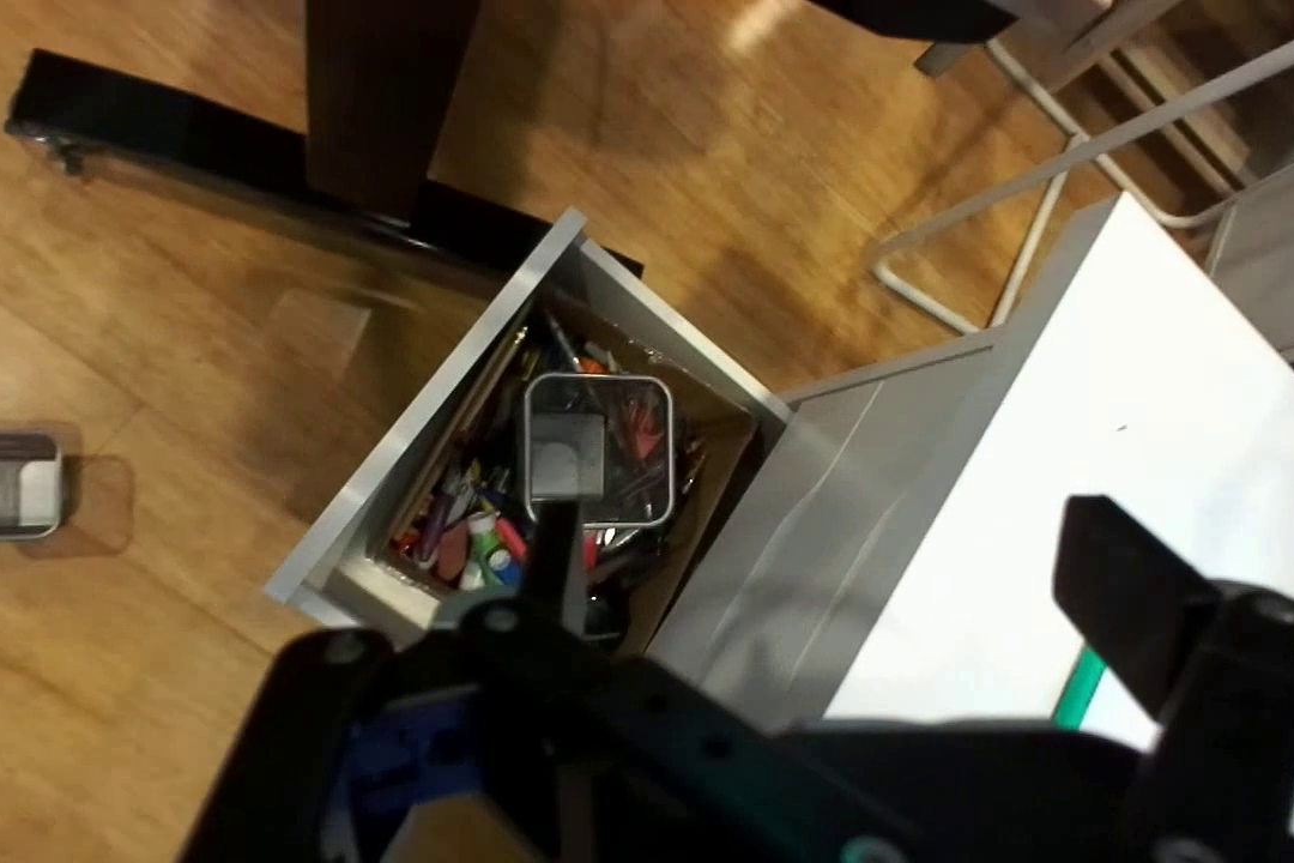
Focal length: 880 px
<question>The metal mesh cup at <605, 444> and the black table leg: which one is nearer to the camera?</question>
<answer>The metal mesh cup</answer>
